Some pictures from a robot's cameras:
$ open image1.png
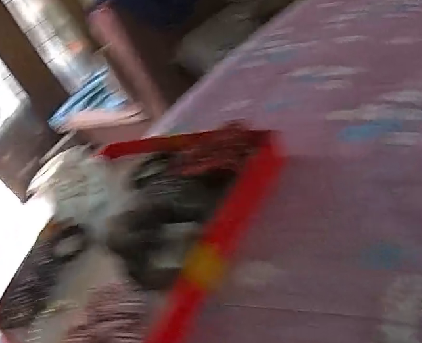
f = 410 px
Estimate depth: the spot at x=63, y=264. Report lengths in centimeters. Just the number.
40
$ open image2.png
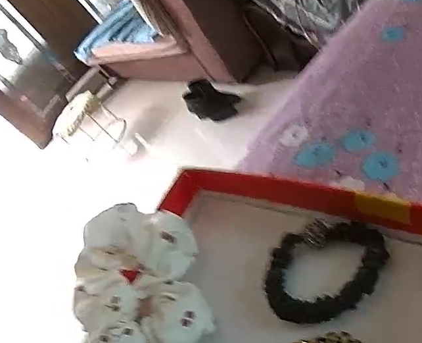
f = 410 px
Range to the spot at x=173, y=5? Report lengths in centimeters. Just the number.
161
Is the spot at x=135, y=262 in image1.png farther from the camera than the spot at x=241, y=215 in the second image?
yes
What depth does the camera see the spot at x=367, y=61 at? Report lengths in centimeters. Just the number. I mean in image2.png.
27
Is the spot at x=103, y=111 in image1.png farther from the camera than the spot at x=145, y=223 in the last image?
yes
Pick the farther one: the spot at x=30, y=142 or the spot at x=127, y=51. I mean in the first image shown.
spot at x=30, y=142
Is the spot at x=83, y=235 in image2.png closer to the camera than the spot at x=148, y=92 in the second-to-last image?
yes
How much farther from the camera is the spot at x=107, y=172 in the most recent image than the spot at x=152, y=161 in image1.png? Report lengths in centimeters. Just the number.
174
